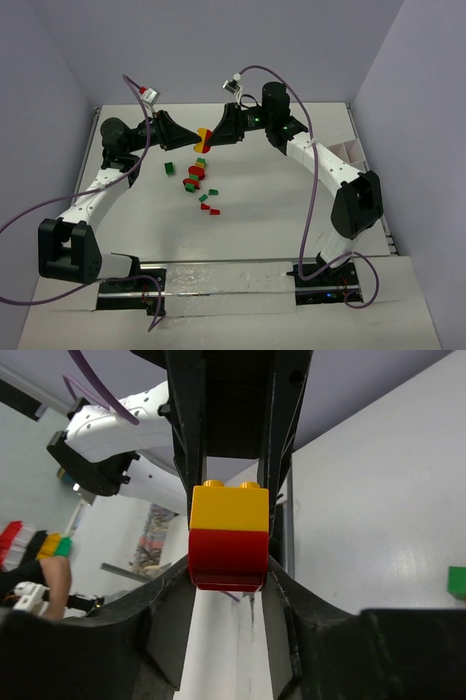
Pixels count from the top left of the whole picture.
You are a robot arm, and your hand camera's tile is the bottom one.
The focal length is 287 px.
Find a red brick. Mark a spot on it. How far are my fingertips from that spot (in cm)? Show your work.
Where the fingertips would meet: at (228, 558), depth ~ 14.9 cm
Red brick: at (227, 558), depth ~ 11.4 cm
Ahead = object depth - fingertip depth = 11.4 - 14.9 = -3.5 cm
Right of the fingertips ~ 0.1 cm
Down from the fingertips ~ -0.5 cm
Straight-line distance = sqrt(ahead**2 + right**2 + down**2) = sqrt((-3.5)**2 + 0.1**2 + (-0.5)**2) = 3.5 cm
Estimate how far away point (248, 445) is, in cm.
19.7
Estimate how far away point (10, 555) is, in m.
1.98
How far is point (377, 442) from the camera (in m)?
0.54
